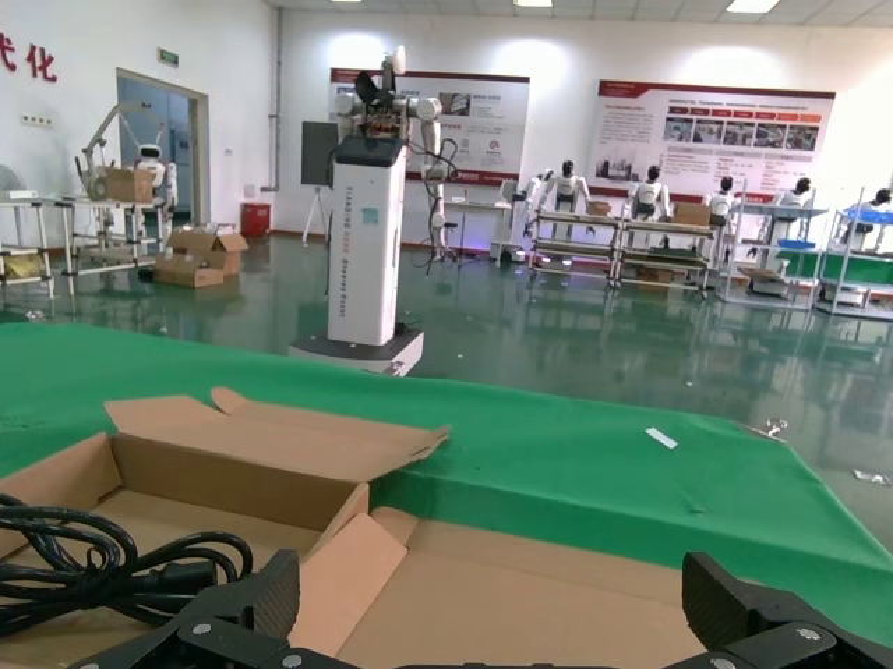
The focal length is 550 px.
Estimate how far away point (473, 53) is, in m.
6.228
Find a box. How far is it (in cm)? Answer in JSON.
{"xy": [689, 215], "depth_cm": 580.6}
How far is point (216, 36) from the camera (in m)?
6.007
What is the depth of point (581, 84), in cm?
613.6
